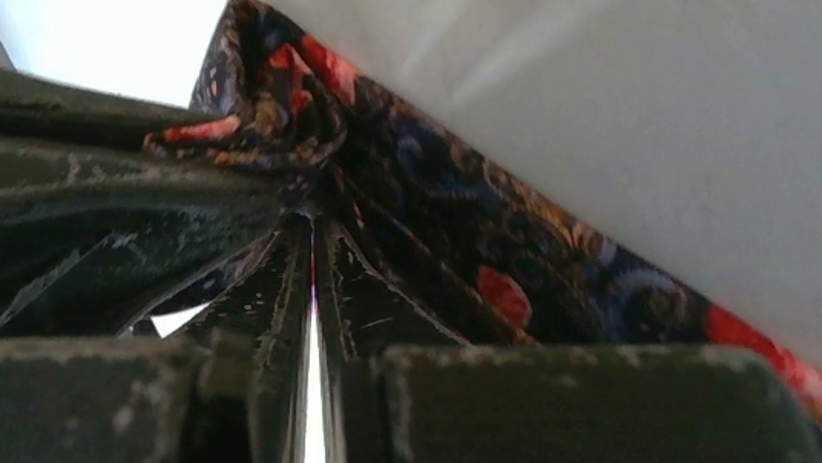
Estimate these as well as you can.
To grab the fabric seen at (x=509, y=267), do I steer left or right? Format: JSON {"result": "right"}
